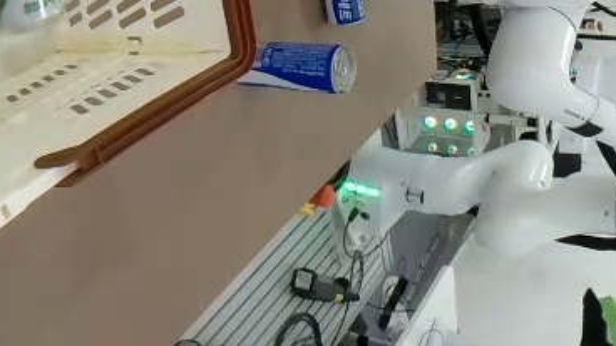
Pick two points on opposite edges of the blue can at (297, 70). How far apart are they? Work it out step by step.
Real size ≈ 4.8 cm
Edge pixels: (296, 89), (300, 44)
Size in the image = √((300 − 296)² + (89 − 44)²) = 45 px
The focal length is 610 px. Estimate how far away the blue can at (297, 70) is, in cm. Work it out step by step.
Distance from the camera = focal length × real size ÷ size in the image = 610 × 4.8 ÷ 45 = 65.1 cm
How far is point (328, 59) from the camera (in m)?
0.611
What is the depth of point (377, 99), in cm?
100.3
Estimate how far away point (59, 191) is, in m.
0.467
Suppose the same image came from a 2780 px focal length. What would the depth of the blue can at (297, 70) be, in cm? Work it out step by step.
Distance from the camera = focal length × real size ÷ size in the image = 2780 × 4.8 ÷ 45 = 296.5 cm
